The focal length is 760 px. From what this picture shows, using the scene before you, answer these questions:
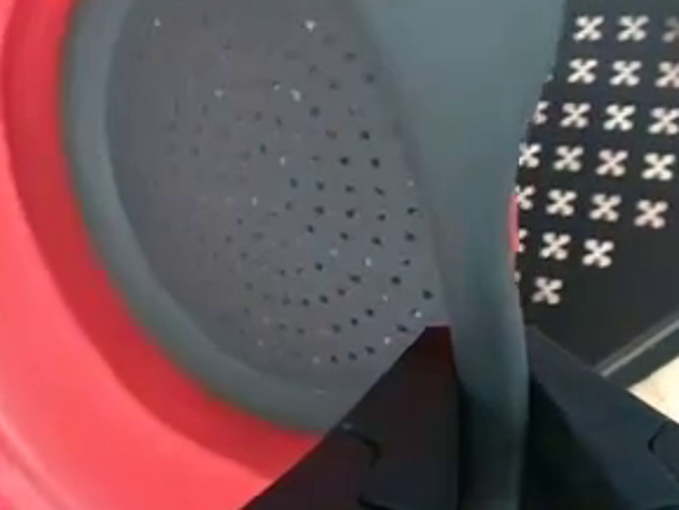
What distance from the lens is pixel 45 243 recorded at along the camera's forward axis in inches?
8.01

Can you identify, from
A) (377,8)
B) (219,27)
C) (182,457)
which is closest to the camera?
(377,8)

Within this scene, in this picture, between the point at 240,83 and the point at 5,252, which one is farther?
the point at 5,252

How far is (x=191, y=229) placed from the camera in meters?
0.186

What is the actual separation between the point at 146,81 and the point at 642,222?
119 mm

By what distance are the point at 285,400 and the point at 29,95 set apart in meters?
0.095

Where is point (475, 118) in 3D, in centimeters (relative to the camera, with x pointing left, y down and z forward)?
(-1.4, -1.4, 7.7)

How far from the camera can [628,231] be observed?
0.573 ft

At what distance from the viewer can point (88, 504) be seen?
18.2cm

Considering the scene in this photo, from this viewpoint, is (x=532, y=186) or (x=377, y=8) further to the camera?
(x=532, y=186)

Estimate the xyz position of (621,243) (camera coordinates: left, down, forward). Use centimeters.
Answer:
(-6.7, -0.3, 17.5)

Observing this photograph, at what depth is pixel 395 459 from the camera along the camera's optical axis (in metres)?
0.067

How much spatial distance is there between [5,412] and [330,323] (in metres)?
0.086

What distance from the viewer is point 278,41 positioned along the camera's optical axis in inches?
6.06

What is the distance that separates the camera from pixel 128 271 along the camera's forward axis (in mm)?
203

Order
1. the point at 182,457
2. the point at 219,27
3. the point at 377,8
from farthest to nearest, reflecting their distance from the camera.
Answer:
1. the point at 182,457
2. the point at 219,27
3. the point at 377,8

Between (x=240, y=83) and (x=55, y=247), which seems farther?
(x=55, y=247)

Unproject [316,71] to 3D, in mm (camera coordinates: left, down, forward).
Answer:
(4, -36, 151)

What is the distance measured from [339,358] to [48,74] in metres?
0.096

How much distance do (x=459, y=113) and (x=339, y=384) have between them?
107mm

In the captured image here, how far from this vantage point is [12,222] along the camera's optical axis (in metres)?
0.202

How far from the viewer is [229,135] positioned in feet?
0.562

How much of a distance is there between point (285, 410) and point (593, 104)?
4.13 inches
